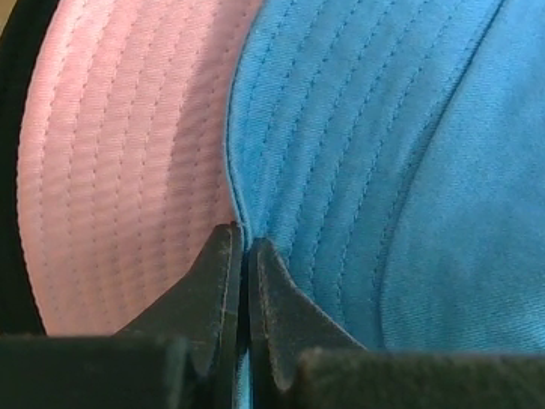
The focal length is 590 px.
1. Pixel x=238, y=305 vs pixel x=42, y=148: is the first one farther from the camera?
a: Yes
b: No
b
2. Distance of pixel x=366, y=124 from camera < 10 inches?
a: No
b: Yes
b
3. I'm wondering how far pixel x=8, y=260 is from pixel x=366, y=124.
a: 4 inches
b: 2 inches
a
4. i need the depth for pixel x=121, y=107
a: 6 inches
b: 3 inches
a
5. Please tell me the depth of pixel x=8, y=260 as seen from the camera.
a: 4 inches
b: 6 inches
b
6. what is distance of pixel x=193, y=197 to the camera
a: 6 inches
b: 9 inches
a
7. Looking at this photo, what's the depth of pixel x=140, y=115?
a: 3 inches
b: 12 inches
c: 1 inch
d: 6 inches
d
8. How far is pixel x=140, y=115 away from pixel x=193, y=197? No need to be exact.
1 inch.
